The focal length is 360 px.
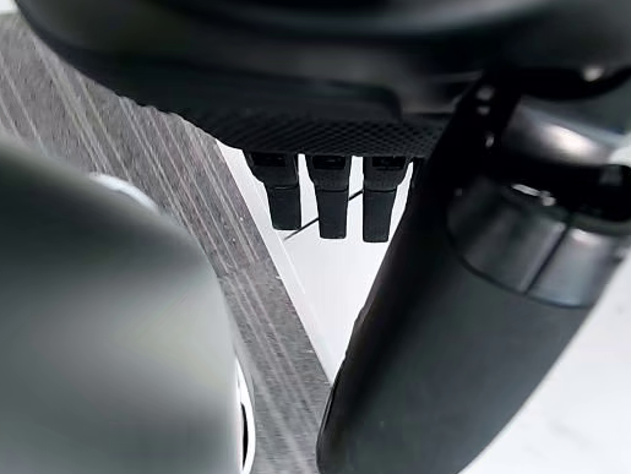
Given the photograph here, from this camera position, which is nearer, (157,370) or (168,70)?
(168,70)

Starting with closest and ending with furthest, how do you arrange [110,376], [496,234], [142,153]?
[496,234] < [110,376] < [142,153]

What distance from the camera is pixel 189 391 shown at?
125 mm

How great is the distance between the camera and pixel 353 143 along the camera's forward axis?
78 mm

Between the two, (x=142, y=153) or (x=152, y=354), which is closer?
(x=152, y=354)

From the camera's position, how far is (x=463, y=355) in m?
0.047

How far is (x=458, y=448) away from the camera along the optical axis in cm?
5.5

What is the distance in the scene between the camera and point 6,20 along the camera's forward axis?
0.558 meters

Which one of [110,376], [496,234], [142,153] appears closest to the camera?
[496,234]

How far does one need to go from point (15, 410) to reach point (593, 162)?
155mm

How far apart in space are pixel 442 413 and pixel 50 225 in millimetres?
136

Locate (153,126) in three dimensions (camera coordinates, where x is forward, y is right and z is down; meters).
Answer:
(0.599, -0.239, -0.164)

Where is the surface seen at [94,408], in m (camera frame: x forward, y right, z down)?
(0.135, -0.077, 0.061)

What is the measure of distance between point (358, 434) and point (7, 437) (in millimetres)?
108

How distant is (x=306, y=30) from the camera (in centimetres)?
4.6

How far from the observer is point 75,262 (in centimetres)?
12.6

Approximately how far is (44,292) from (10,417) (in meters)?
0.041

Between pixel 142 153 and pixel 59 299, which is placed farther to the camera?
pixel 142 153

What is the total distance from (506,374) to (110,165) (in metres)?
0.629

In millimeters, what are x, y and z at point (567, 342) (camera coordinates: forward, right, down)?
(43, 33, 14)

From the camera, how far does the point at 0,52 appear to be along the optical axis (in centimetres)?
55.5

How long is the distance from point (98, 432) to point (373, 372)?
0.395 feet

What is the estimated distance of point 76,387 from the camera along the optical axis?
135 millimetres
